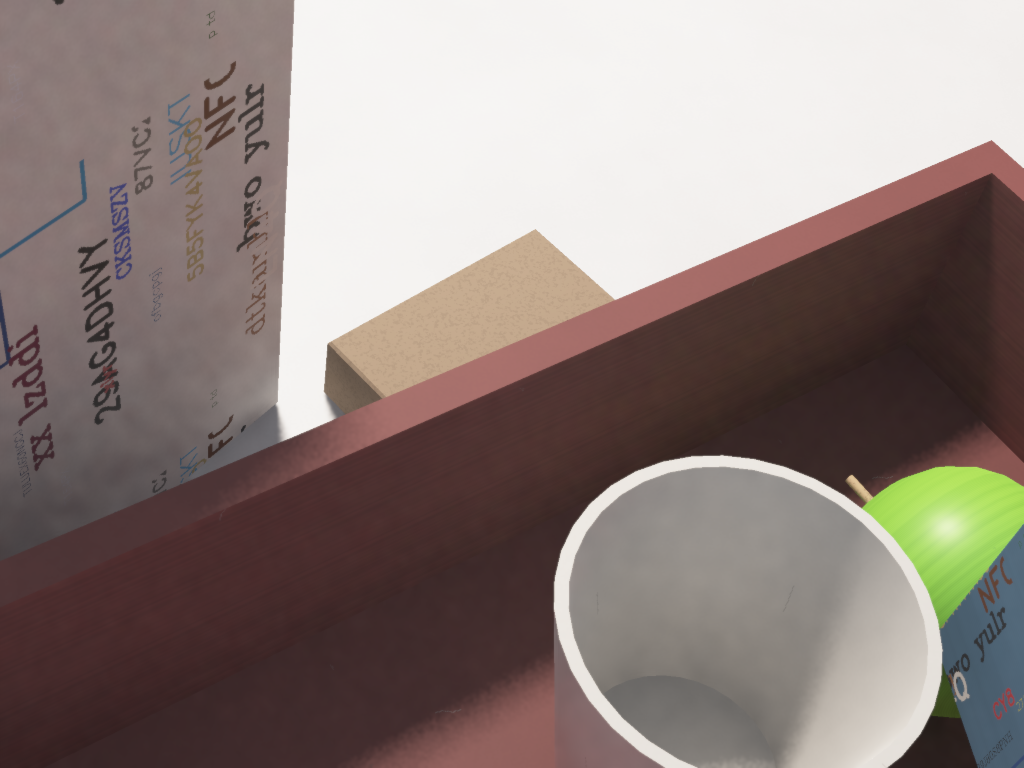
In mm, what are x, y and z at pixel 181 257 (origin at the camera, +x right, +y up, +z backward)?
(-75, 29, -361)

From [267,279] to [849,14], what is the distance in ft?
0.97

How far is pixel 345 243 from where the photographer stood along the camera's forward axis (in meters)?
0.49

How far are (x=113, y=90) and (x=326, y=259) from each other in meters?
0.18

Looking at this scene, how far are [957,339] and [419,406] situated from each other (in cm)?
19.1

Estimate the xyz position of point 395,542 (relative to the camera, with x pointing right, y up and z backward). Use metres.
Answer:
(-0.028, -0.038, -0.388)

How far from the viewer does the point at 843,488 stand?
1.482 ft

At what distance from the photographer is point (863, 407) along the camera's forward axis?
472 mm

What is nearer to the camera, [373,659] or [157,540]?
[157,540]

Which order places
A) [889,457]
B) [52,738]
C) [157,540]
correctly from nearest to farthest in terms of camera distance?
[157,540]
[52,738]
[889,457]

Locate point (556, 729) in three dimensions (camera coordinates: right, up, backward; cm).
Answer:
(1.0, -7.7, -35.8)

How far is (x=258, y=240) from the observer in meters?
0.39

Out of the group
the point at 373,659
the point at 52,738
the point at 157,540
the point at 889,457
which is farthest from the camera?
the point at 889,457

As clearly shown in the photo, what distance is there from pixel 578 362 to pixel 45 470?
0.12m

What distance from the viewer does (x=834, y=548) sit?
0.36 m

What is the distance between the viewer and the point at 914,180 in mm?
429

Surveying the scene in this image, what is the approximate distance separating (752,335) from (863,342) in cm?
6.3

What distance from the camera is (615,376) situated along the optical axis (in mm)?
393

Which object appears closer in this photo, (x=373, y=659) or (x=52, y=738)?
(x=52, y=738)

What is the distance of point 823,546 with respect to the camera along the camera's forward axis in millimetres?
359

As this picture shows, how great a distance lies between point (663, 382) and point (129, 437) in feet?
0.44

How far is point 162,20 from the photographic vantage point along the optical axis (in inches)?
12.09

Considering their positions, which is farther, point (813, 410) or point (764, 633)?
point (813, 410)
